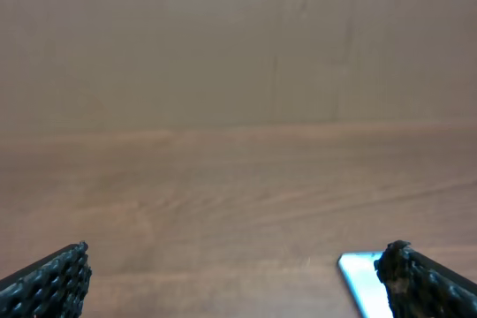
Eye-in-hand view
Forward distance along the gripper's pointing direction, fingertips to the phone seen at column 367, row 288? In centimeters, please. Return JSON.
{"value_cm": 12.1}
